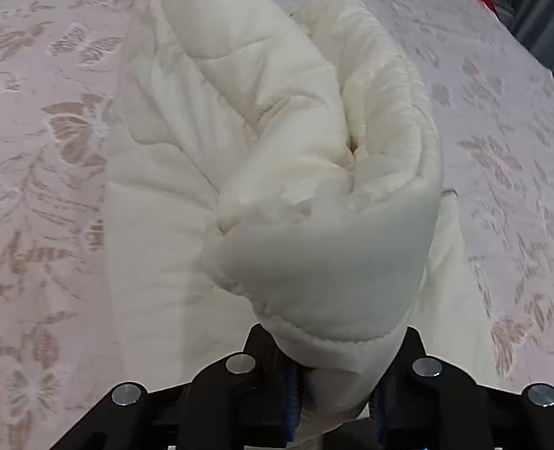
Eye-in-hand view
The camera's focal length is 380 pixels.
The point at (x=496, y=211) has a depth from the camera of 48.4 cm.
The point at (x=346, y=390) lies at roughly 8.2 cm from the camera.
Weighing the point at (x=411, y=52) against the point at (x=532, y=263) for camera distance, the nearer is the point at (x=532, y=263).
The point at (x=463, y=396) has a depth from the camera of 6.4 cm.
